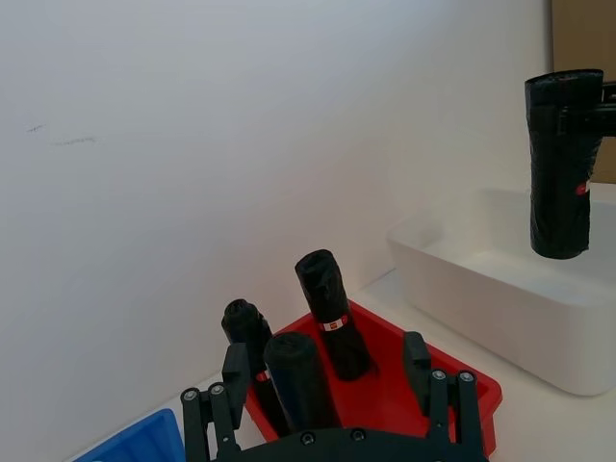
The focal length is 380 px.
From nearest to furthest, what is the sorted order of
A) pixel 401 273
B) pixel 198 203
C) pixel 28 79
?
1. pixel 28 79
2. pixel 198 203
3. pixel 401 273

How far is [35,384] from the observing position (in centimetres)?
43.3

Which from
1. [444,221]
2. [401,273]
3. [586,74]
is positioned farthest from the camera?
[444,221]

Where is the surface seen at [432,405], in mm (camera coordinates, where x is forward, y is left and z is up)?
(145, -47, -69)

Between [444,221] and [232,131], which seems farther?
[444,221]

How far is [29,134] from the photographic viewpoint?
1.289 ft

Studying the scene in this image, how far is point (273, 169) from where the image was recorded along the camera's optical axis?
530 millimetres

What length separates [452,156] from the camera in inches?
27.33

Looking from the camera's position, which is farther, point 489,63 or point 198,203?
point 489,63

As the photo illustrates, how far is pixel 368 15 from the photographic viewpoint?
55.9 centimetres

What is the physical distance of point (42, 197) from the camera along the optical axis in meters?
0.407

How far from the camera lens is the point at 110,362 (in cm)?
47.0

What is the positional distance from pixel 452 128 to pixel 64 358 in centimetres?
68.4

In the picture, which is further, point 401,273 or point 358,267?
point 358,267

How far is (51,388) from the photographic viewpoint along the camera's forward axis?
1.452 ft

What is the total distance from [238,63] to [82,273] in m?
0.318

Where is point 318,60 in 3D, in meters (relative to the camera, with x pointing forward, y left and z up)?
(0.534, -0.012, 0.234)

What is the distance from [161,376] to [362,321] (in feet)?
0.921

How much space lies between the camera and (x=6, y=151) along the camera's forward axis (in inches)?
15.20

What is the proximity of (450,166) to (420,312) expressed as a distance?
0.299 metres

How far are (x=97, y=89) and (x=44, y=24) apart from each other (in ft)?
0.239

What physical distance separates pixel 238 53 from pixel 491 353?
475 millimetres

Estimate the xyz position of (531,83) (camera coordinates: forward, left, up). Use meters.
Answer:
(0.303, -0.179, 0.115)
